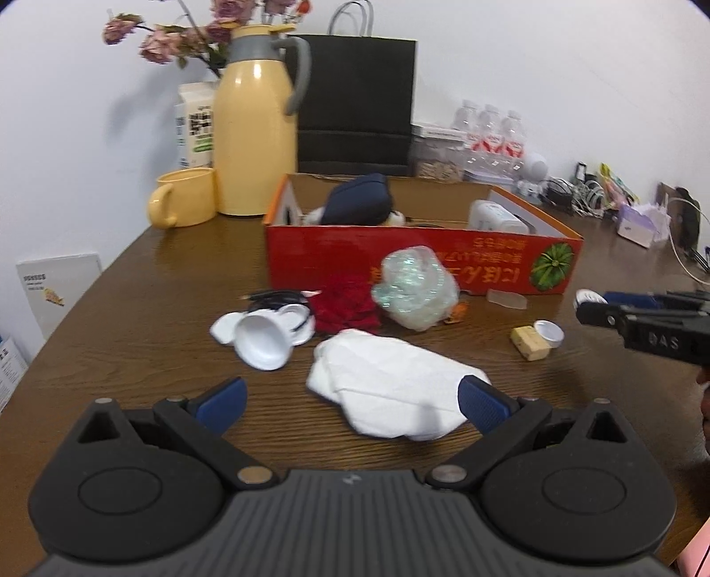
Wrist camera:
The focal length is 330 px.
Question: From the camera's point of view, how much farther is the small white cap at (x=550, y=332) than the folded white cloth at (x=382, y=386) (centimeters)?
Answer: 5.9

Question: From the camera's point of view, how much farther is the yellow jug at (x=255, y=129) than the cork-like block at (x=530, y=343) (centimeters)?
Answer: 19.1

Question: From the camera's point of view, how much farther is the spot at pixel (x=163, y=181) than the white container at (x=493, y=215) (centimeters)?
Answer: 6.5

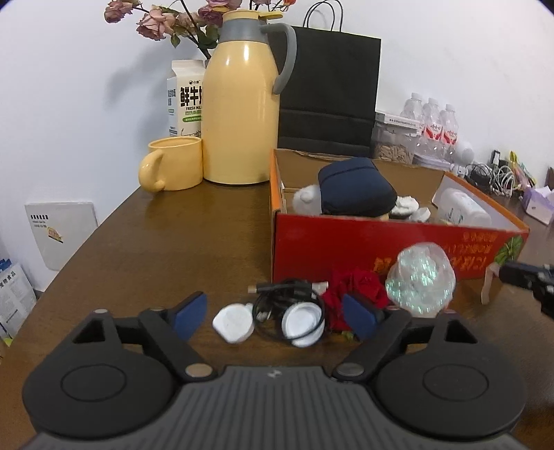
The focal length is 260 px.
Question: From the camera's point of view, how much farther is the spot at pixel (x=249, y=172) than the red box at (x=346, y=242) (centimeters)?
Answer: 22.7

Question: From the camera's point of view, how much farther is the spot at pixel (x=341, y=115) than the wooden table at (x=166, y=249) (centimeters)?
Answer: 25.6

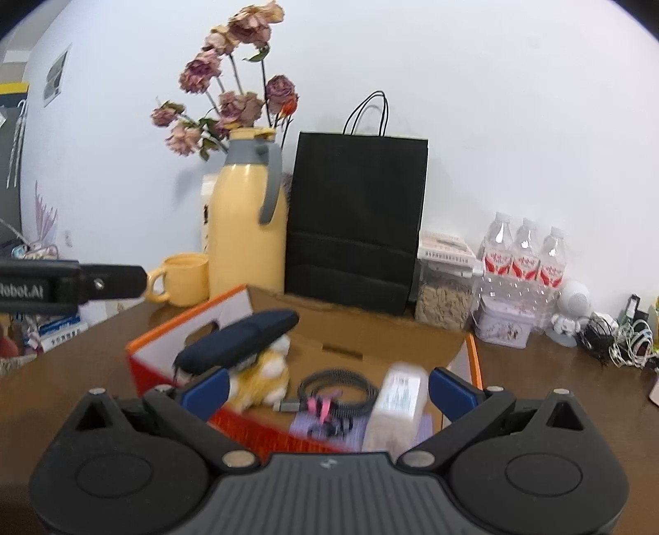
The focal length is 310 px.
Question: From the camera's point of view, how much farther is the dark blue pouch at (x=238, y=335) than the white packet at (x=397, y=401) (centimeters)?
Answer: 4.1

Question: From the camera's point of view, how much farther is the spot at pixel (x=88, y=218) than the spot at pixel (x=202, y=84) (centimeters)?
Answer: 53.8

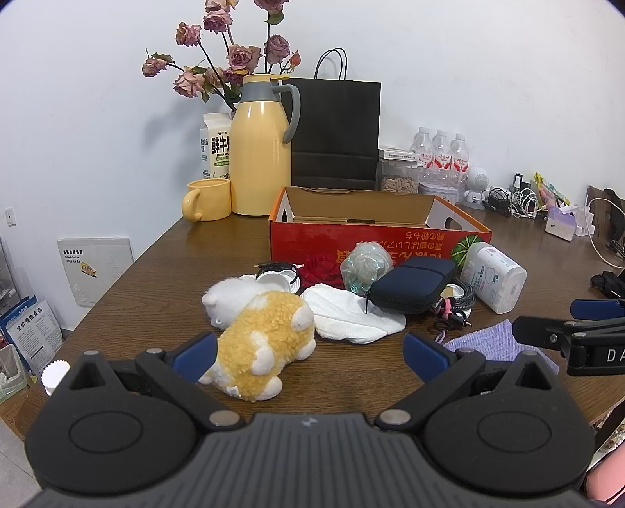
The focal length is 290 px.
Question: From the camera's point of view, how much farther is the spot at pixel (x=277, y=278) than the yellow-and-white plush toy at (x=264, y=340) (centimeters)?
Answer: 11.1

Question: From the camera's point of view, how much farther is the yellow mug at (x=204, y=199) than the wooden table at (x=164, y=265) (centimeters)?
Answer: 16.4

